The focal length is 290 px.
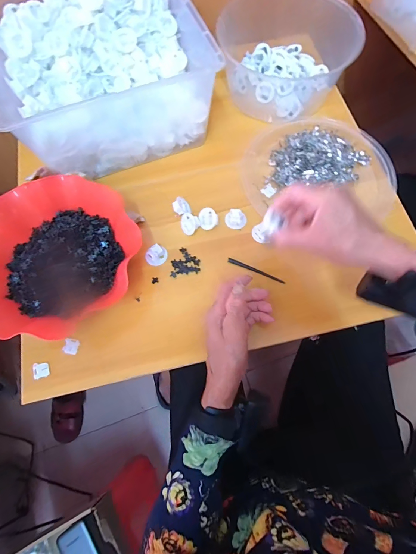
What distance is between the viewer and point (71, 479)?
691 mm

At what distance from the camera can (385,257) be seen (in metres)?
0.26

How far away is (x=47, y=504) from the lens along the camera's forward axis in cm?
65.7

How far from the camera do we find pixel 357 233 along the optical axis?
270mm

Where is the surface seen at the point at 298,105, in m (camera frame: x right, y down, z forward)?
(0.156, -0.294, 0.493)

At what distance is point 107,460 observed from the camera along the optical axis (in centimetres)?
75.4

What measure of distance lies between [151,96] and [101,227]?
8.63 inches

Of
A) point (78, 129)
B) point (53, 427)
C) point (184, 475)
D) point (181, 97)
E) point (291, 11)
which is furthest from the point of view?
point (53, 427)

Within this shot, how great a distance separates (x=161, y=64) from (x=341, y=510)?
0.65m

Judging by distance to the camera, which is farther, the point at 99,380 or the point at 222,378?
the point at 99,380

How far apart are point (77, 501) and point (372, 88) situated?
4.231 feet

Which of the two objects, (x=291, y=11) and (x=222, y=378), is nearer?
(x=222, y=378)

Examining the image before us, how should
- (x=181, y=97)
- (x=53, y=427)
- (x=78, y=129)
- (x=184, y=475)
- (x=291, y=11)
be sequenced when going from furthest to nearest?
(x=53, y=427)
(x=291, y=11)
(x=181, y=97)
(x=78, y=129)
(x=184, y=475)

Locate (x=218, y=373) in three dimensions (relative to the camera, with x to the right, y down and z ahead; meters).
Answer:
(0.012, 0.106, 0.315)

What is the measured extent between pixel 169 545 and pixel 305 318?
1.042 feet

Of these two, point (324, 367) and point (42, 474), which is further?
point (42, 474)

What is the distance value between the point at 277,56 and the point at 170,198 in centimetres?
34.4

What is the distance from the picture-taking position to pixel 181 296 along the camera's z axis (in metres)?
0.42

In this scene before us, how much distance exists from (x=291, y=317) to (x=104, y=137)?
39.4 cm

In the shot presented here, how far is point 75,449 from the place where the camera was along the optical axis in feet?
2.36

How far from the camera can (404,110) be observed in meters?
0.78

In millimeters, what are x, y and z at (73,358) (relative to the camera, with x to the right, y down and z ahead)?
(-182, 111, 390)

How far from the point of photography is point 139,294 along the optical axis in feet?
1.34
